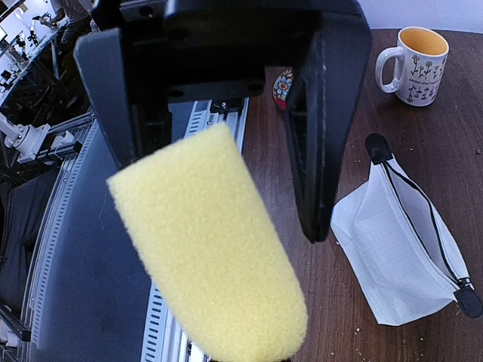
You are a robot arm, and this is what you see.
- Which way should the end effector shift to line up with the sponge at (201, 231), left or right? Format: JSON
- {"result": "left"}
